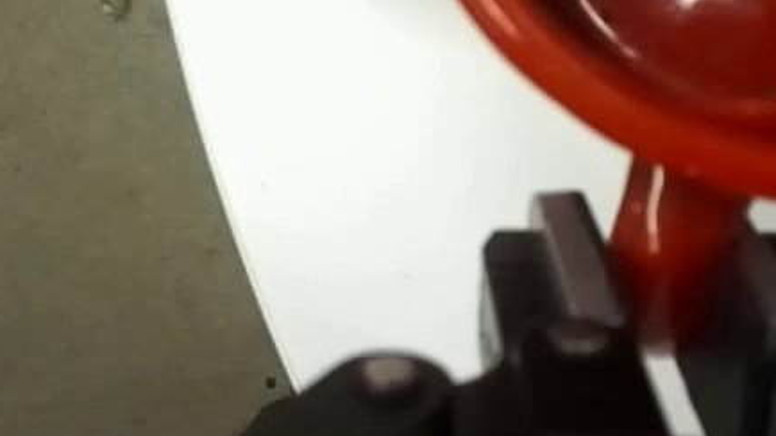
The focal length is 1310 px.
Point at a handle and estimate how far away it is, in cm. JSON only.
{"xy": [680, 220], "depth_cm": 15.1}
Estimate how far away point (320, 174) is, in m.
0.311
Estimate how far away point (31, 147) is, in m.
1.213
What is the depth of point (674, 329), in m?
0.158
